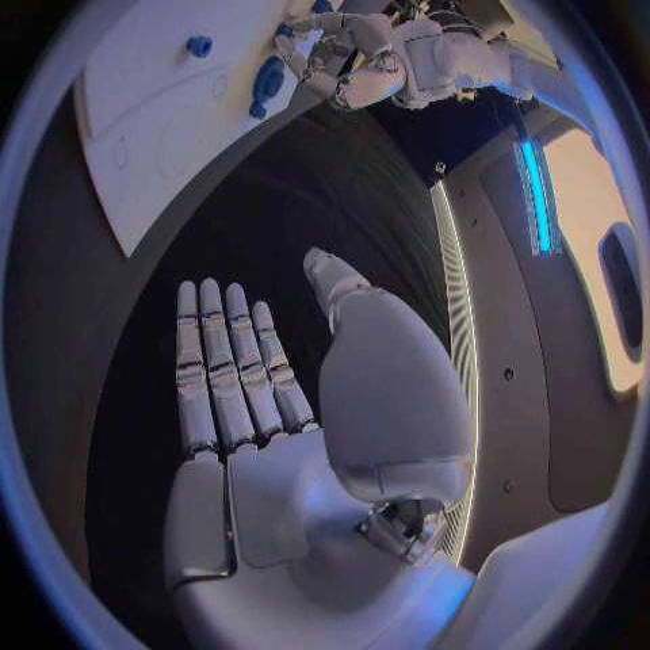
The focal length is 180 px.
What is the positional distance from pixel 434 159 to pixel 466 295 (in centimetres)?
178.9

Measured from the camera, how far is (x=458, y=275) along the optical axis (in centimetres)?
168.9

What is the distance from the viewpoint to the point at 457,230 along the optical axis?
1.813 meters

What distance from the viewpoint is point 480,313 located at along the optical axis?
1371 mm

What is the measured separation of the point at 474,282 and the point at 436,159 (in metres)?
1.691

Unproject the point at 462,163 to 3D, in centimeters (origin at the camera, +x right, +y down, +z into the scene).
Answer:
(210.4, -191.6, 181.9)

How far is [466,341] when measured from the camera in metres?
1.389

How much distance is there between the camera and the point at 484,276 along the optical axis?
1.392 metres

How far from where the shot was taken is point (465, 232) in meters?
1.696

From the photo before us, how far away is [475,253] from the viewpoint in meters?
1.521

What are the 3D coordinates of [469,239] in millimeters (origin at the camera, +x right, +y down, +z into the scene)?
(1729, -793, 1628)

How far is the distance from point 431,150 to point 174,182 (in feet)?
10.233

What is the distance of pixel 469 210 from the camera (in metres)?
1.661

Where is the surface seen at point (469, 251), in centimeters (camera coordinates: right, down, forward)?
(168.4, -66.2, 160.9)

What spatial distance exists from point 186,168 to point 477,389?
1970mm

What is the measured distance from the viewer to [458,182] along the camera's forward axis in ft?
6.129
